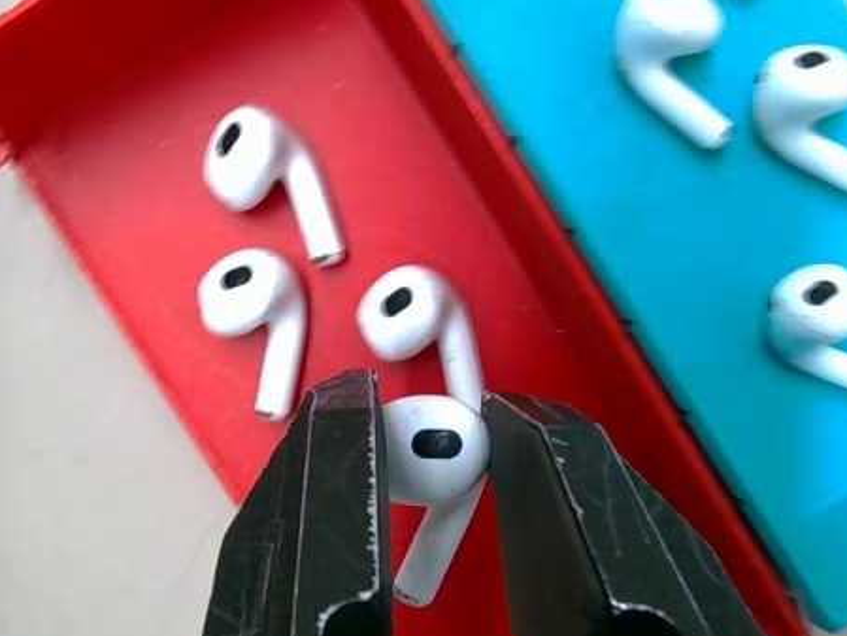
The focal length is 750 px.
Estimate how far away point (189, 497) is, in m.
0.139
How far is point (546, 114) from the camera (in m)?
0.133
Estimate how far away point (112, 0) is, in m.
0.114
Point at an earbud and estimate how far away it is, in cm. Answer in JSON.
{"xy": [253, 153], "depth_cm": 12.4}
